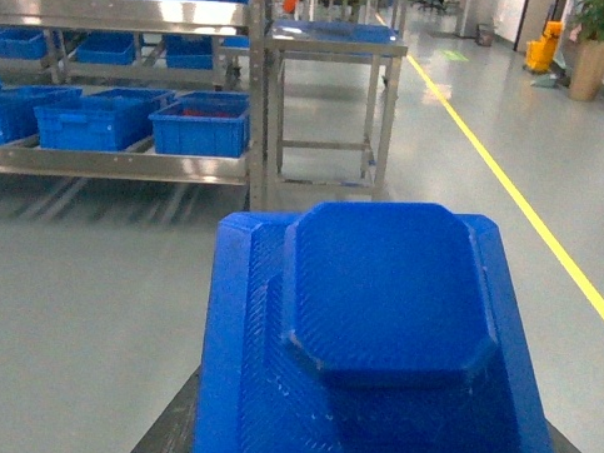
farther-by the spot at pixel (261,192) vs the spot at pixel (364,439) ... 2116 millimetres
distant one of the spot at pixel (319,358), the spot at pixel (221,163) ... the spot at pixel (221,163)
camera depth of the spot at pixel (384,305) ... 62 millimetres
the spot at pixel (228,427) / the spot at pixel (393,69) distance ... 2076 millimetres
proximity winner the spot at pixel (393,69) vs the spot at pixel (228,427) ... the spot at pixel (228,427)
